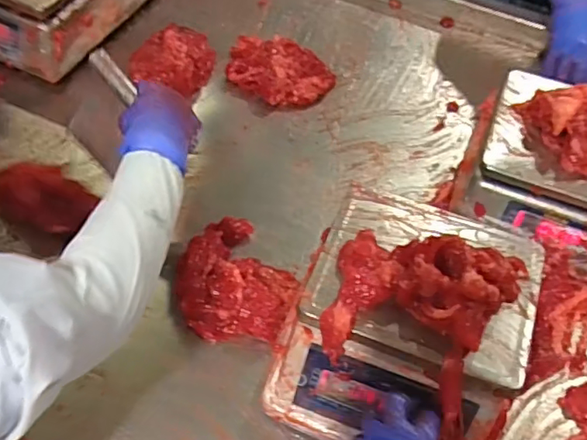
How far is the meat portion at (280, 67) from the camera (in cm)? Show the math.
Opposite edges: (231, 48), (325, 95)
Physical size ≈ 16.5 cm
Size in the image = √((325 − 231)² + (95 − 48)²) = 105 px
Focal length ≈ 550 px
Depth = focal length × physical size ÷ size in the image = 550 × 16.5 ÷ 105 = 86.4 cm
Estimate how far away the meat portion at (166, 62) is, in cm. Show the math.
Opposite edges: (131, 53), (209, 80)
Physical size ≈ 12.7 cm
Size in the image = √((209 − 131)² + (80 − 53)²) = 83 px
Depth = focal length × physical size ÷ size in the image = 550 × 12.7 ÷ 83 = 84.2 cm
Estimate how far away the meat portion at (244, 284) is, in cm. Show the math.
Opposite edges: (173, 284), (300, 284)
Physical size ≈ 15.3 cm
Size in the image = 300 − 173 = 127 px
Depth = focal length × physical size ÷ size in the image = 550 × 15.3 ÷ 127 = 66.3 cm
